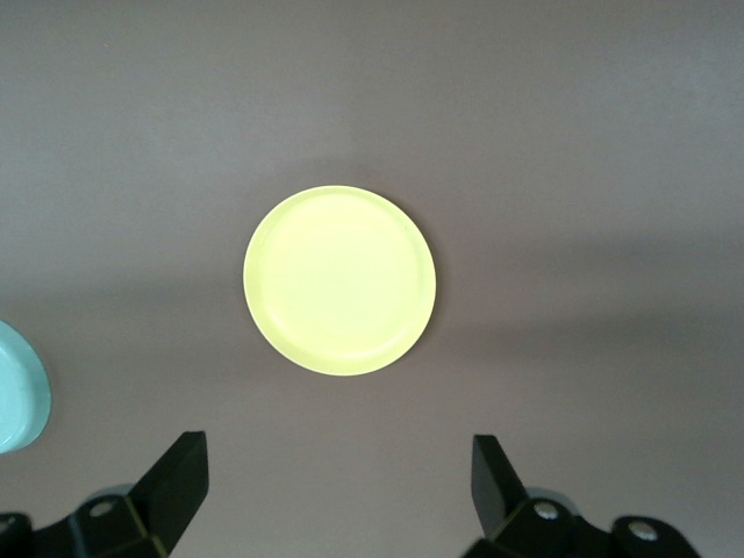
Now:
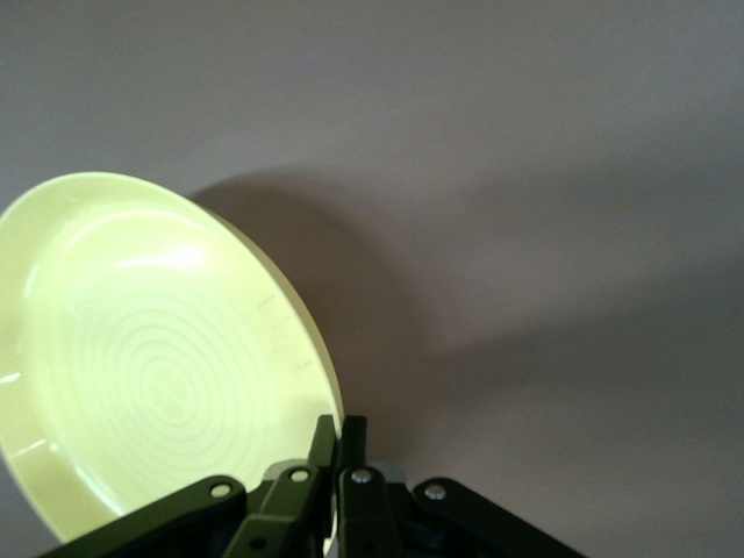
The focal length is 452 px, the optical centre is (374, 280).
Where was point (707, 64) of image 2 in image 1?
[442, 130]
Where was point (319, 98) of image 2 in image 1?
[268, 104]
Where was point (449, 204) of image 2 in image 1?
[322, 169]
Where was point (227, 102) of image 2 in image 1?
[222, 95]
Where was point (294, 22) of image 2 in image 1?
[263, 65]
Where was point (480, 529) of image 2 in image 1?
on the gripper
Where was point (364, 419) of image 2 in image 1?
on the gripper
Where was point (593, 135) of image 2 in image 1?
[392, 151]
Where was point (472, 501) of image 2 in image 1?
on the gripper
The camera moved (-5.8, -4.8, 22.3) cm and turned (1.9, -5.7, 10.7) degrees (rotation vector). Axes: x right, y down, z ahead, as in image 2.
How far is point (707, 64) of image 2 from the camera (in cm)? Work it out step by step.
In image 1: (442, 130)
Lens distortion: small
With the camera's turn undone = (442, 130) rotated by (-1.9, 5.7, -10.7) degrees = (459, 130)
Parallax in x = 459 - 707 = -248 px
Pixels from centre = 459 - 374 = 85 px
Depth = (focal length * move right - pixels from centre * move ahead) / parallax = (452 * (-5.8) - 85 * 22.3) / (-248) = (-2621.6 - 1895.5) / (-248) = -4517.1 / (-248) = 18.2 cm
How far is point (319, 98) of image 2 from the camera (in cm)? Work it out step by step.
In image 1: (268, 104)
Lens distortion: small
With the camera's turn undone = (268, 104) rotated by (-1.9, 5.7, -10.7) degrees = (287, 142)
Parallax in y = 142 - 98 = 44 px
Pixels from centre = 142 - 280 = -138 px
Depth = (focal length * move down - pixels from centre * move ahead) / parallax = (452 * (-4.8) - (-138) * 22.3) / 44 = (-2169.6 - (-3077.4)) / 44 = 907.8 / 44 = 20.6 cm
